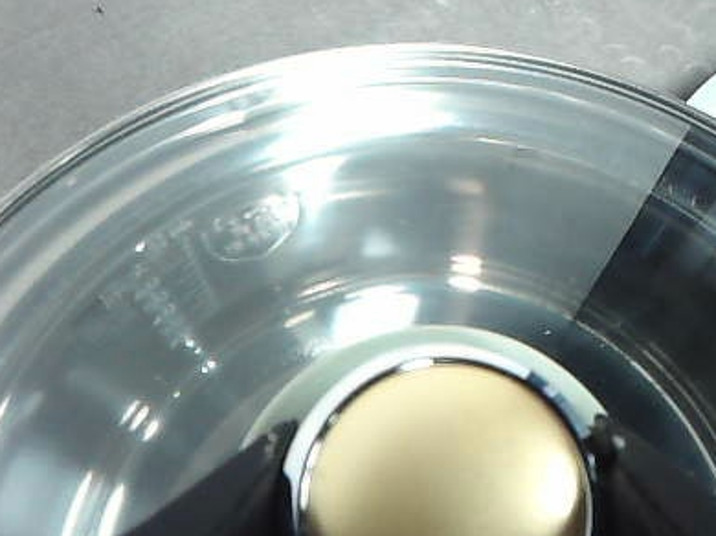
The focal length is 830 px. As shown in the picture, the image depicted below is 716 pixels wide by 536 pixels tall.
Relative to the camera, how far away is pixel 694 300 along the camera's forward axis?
0.209 m

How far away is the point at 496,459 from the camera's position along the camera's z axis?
108mm

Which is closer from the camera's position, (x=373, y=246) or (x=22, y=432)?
(x=22, y=432)

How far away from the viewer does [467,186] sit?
21.6 cm

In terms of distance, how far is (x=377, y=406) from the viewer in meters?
0.112

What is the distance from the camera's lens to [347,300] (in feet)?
0.770

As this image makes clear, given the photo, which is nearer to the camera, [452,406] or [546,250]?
[452,406]

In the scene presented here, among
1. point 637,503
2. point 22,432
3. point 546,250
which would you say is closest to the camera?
point 637,503

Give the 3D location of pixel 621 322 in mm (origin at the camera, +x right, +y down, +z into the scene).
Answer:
(73, 15, 225)

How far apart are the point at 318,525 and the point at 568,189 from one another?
0.431 feet

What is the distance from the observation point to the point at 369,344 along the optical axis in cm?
12.6

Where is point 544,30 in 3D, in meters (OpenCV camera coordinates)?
(0.088, -0.112, 0.389)

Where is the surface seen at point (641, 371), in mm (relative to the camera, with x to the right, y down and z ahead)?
(79, 29, 227)

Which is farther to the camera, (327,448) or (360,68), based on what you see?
(360,68)

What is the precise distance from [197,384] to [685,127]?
0.479ft

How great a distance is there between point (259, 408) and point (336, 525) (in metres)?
0.134

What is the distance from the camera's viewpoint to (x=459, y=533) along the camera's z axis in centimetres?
10.5

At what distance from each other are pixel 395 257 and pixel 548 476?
0.127 m

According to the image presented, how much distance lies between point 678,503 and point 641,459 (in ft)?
0.045

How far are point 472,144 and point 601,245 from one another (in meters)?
0.044

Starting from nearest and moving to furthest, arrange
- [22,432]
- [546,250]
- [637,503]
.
1. [637,503]
2. [22,432]
3. [546,250]

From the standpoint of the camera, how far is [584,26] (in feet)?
1.274

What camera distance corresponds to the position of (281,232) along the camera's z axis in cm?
21.6
